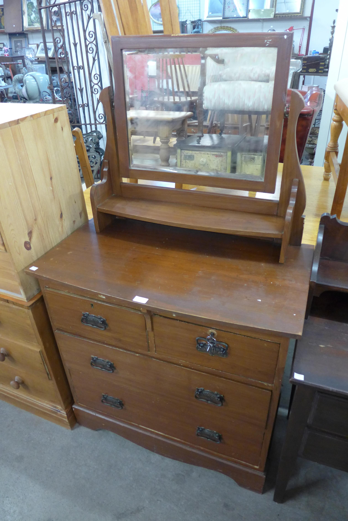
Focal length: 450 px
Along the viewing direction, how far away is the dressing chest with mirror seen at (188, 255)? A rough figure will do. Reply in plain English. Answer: Looks like 6 feet.
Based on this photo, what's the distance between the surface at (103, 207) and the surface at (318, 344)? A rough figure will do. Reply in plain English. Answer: 3 feet or so.
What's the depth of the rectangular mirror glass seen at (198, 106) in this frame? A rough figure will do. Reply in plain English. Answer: The depth is 5 feet.
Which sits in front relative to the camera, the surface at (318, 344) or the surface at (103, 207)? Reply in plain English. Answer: The surface at (318, 344) is closer to the camera.
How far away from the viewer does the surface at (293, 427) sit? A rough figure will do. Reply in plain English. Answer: 5 feet or so.
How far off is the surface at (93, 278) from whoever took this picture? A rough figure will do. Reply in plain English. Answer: It's 5 feet away.
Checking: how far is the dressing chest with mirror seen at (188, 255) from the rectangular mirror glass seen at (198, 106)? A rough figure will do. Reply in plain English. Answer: Just about 2 feet.
